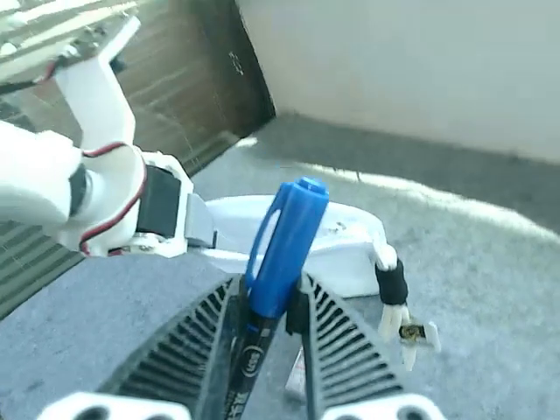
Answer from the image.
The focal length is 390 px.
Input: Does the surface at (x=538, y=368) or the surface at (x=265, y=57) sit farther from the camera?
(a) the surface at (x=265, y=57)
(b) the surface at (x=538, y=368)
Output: a
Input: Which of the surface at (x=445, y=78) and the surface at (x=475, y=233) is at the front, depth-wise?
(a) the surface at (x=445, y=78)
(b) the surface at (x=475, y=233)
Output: b
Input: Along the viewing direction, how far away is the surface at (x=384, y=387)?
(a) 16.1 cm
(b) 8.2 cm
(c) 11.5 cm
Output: b
